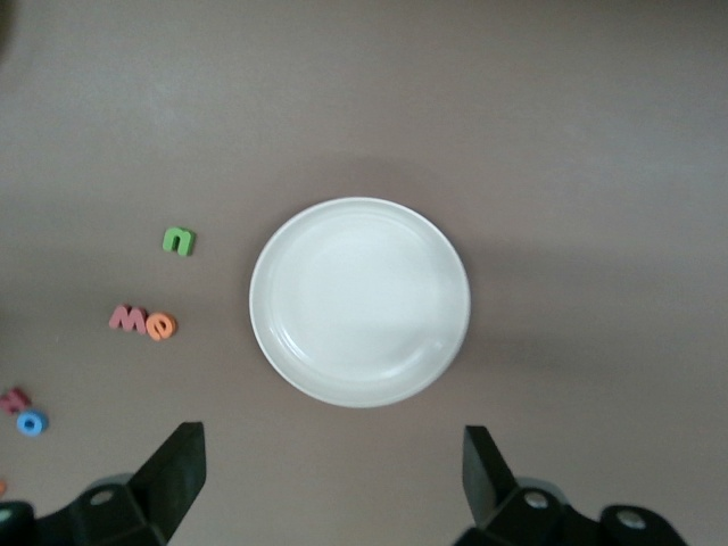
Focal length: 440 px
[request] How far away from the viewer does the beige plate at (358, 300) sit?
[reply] The camera is 16.5in from the beige plate at (358, 300).
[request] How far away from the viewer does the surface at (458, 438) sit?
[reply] The camera is 18.1in from the surface at (458, 438).
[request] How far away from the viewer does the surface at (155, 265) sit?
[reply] The camera is 16.4in from the surface at (155, 265).
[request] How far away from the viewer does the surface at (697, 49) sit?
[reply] The camera is 14.8in from the surface at (697, 49).
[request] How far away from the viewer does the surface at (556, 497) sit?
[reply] The camera is 4.1in from the surface at (556, 497).
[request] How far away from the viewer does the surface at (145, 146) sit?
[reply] The camera is 15.4in from the surface at (145, 146).
